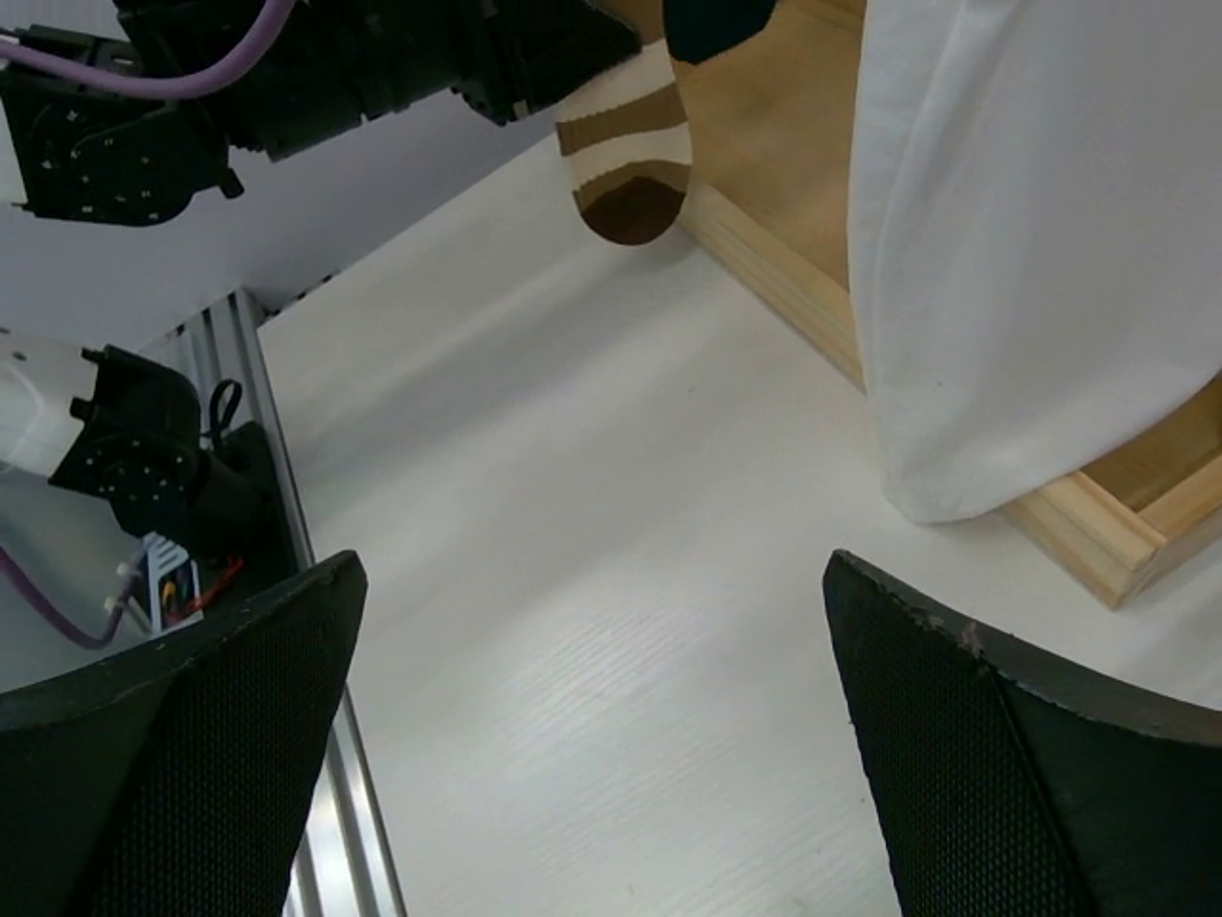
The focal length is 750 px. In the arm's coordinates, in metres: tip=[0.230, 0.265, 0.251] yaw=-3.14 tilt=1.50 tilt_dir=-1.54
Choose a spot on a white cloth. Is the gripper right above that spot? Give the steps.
White cloth: pixel (1037, 214)
Where the gripper would land: (771, 806)
Error right in the image ≈ 0.126 m
Error up in the image ≈ 0.126 m
Image right, in the arm's axes = (cos(yaw), sin(yaw)) = (cos(-3.14), sin(-3.14)) = (-1.000, -0.002)
Image up, in the arm's axes = (-sin(yaw), cos(yaw)) = (0.002, -1.000)
Move = error right · image right + error up · image up = 0.126 · (-1.000, -0.002) + 0.126 · (0.002, -1.000) = (-0.126, -0.126) m
Target = tip + move = (0.230, 0.265) + (-0.126, -0.126) = (0.104, 0.139) m
Length of the move = √((-0.126)² + (-0.126)²) = 0.178 m
Lined up (within 0.02 m)? 0.178 ≥ 0.02, so no
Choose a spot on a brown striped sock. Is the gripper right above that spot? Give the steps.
Brown striped sock: pixel (621, 128)
Where the gripper would land: (771, 806)
Error right in the image ≈ -0.019 m
Error up in the image ≈ 0.319 m
Image right, in the arm's axes = (cos(yaw), sin(yaw)) = (cos(-3.14), sin(-3.14)) = (-1.000, -0.002)
Image up, in the arm's axes = (-sin(yaw), cos(yaw)) = (0.002, -1.000)
Move = error right · image right + error up · image up = -0.019 · (-1.000, -0.002) + 0.319 · (0.002, -1.000) = (0.020, -0.319) m
Target = tip + move = (0.230, 0.265) + (0.020, -0.319) = (0.250, -0.054) m
Length of the move = √(0.020² + (-0.319)²) = 0.320 m
Lined up (within 0.02 m)? 0.320 ≥ 0.02, so no
